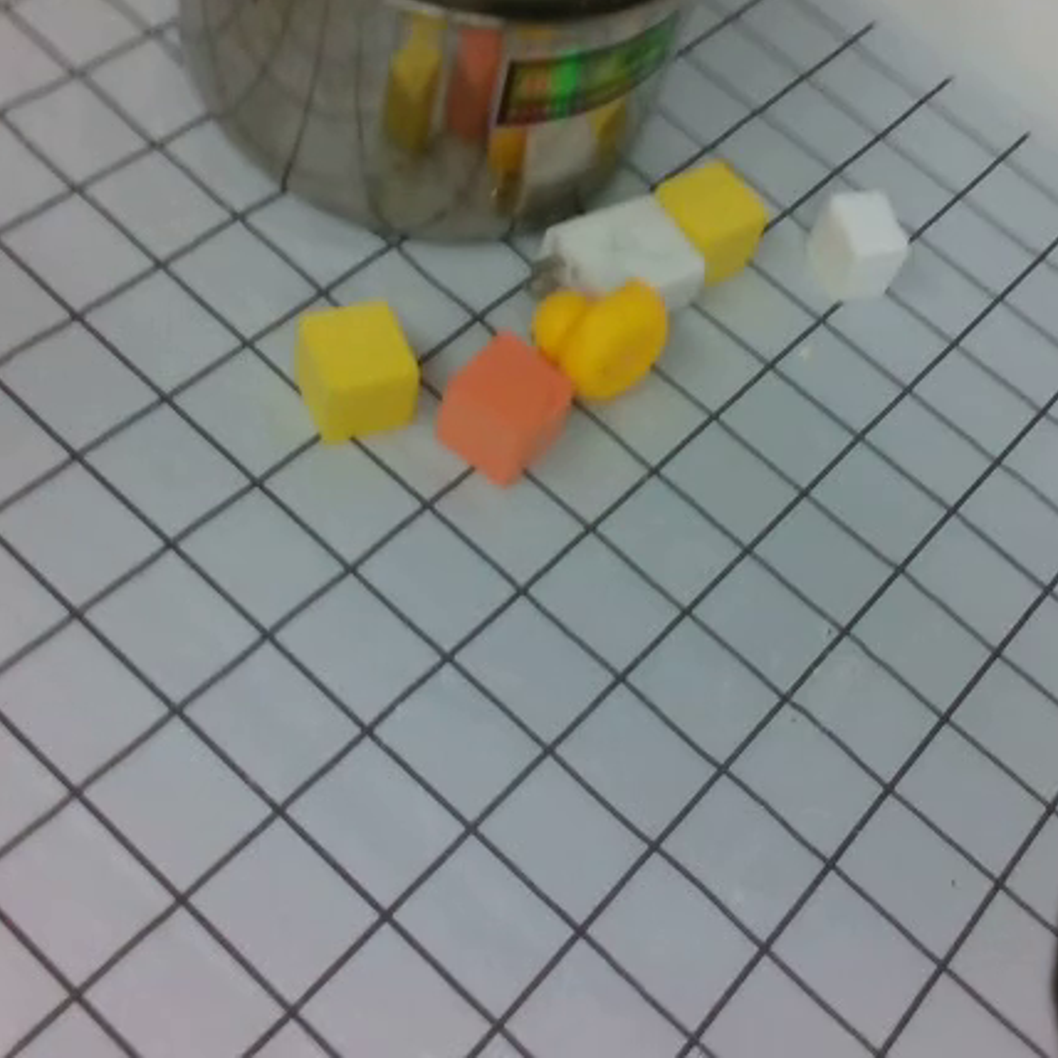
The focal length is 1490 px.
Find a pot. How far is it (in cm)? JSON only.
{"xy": [433, 50], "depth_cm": 52.9}
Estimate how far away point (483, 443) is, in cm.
56.2
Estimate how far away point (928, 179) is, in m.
0.725
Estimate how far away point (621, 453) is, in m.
0.597
